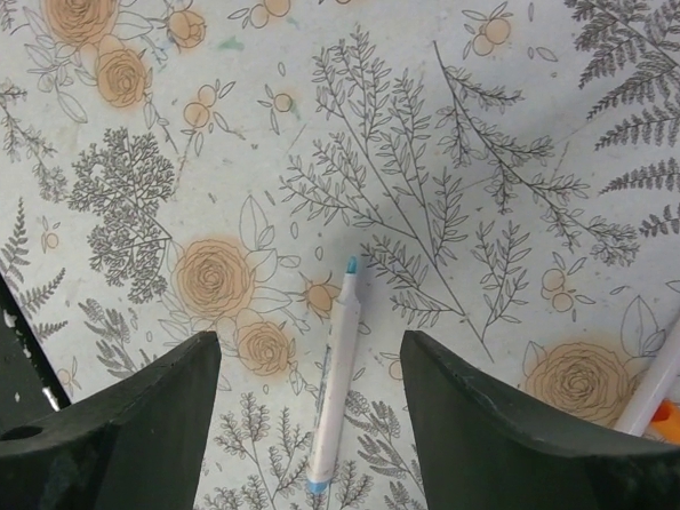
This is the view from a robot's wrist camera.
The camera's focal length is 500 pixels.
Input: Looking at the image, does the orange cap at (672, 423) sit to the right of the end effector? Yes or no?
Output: yes
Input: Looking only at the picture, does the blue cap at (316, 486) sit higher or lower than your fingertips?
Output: In the picture, the blue cap at (316, 486) appears lower than the fingertips.
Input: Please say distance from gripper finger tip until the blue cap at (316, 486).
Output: Close to 12.3 centimetres.
